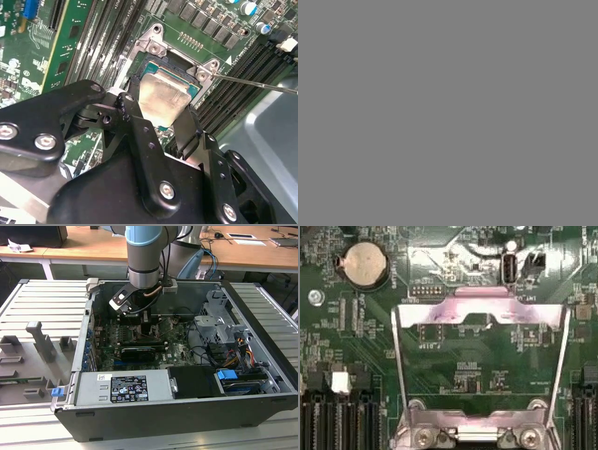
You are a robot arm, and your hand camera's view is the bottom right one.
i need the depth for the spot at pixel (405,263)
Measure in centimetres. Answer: 18.8 centimetres
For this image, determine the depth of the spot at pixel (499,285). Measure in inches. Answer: 7.2 inches
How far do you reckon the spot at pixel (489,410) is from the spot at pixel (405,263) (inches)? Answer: 3.1 inches
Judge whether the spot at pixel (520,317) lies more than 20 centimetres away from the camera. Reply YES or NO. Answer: NO
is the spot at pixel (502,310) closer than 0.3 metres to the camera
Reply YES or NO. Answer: YES
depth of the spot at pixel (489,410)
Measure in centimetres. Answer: 17.7 centimetres
